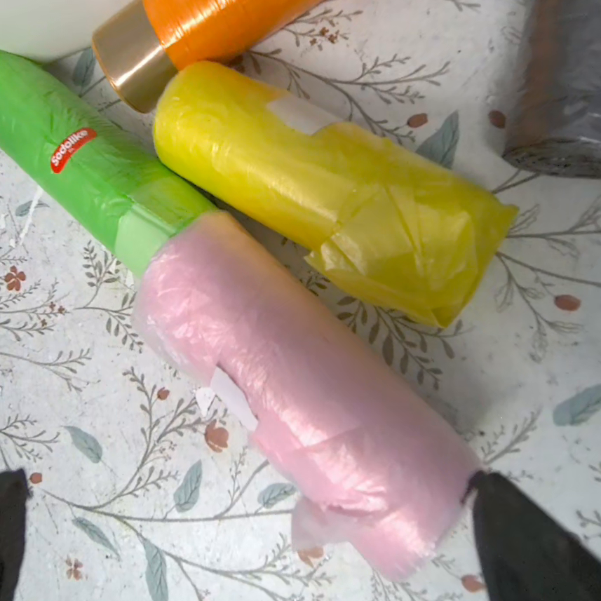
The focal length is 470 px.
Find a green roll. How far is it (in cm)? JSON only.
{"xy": [89, 165], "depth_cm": 21.0}
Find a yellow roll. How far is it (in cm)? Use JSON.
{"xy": [397, 226], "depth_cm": 15.4}
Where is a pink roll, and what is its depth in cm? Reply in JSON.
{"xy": [379, 466], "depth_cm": 14.8}
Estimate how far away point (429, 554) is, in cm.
14.0
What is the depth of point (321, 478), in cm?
15.6
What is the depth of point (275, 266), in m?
0.182
